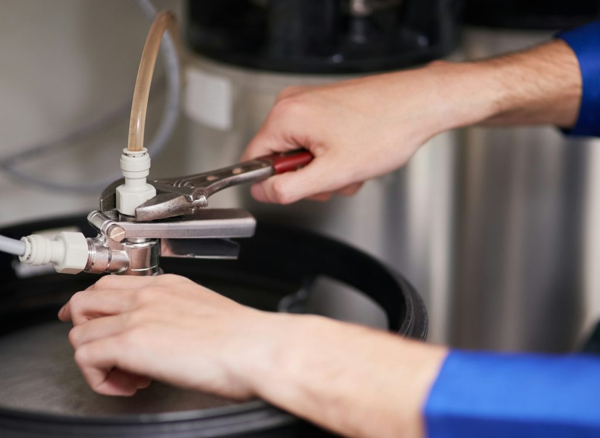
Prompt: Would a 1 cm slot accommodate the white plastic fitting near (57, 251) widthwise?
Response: no

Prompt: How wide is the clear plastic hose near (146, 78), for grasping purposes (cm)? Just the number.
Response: 0.9

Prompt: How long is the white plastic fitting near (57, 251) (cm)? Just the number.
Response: 3.9

